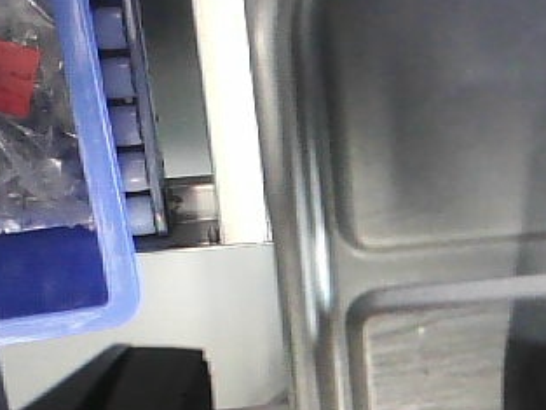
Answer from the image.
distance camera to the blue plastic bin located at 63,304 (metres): 0.58
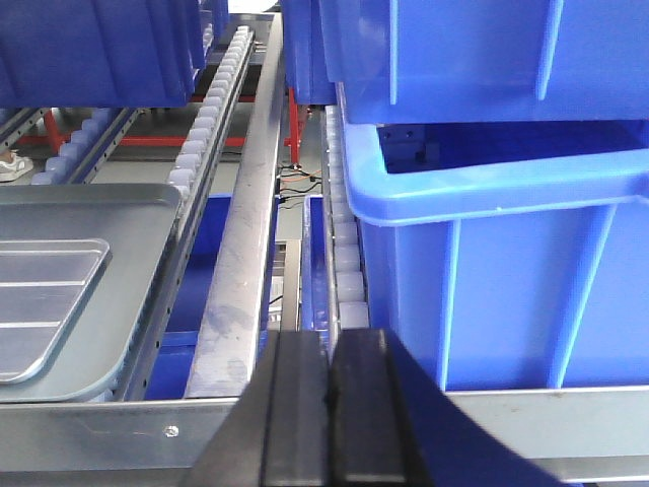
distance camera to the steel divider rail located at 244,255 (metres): 0.39
